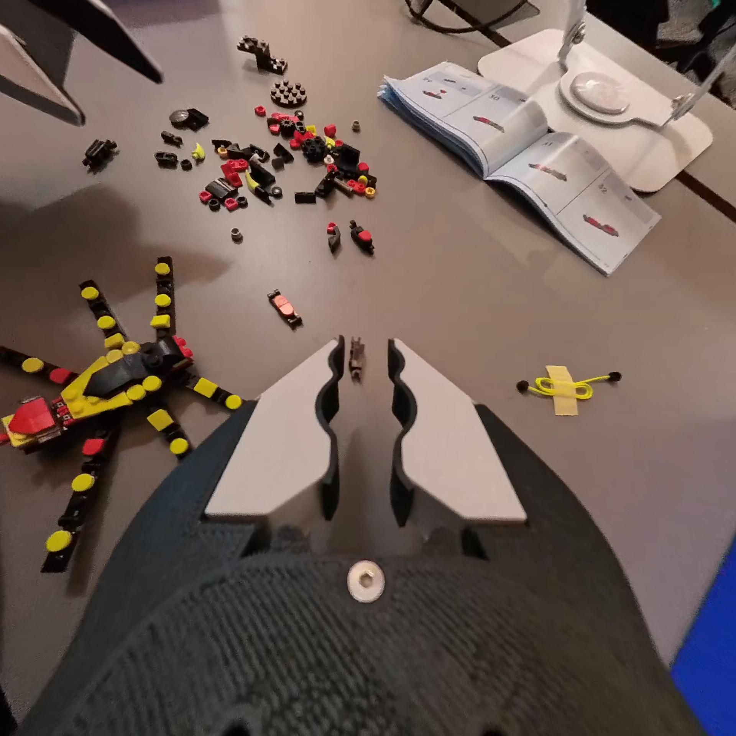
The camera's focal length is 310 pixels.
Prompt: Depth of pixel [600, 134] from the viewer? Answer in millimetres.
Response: 307 millimetres.

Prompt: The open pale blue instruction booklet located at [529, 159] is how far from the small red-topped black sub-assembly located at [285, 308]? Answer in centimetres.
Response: 25.5 centimetres.

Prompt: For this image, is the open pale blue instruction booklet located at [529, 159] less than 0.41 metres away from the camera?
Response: Yes.

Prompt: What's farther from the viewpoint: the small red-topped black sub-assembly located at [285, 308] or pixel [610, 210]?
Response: Pixel [610, 210].

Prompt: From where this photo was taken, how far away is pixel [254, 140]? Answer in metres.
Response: 0.256 metres.

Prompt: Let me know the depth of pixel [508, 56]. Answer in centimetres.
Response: 33.8 centimetres.

